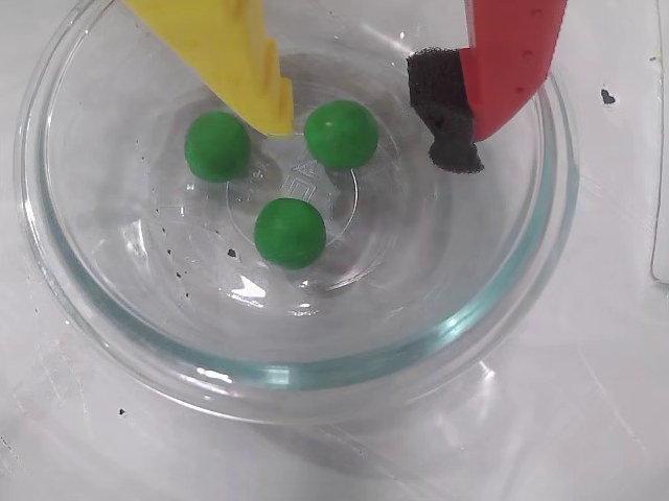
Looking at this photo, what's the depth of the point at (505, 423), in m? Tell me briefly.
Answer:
The point at (505, 423) is at a depth of 0.134 metres.
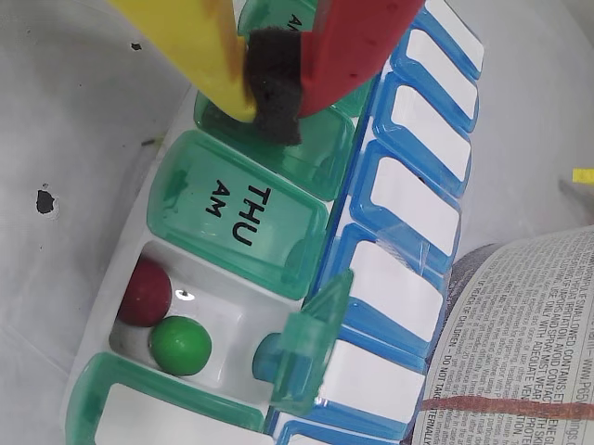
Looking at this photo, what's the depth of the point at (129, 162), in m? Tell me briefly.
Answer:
The point at (129, 162) is at a depth of 0.143 metres.
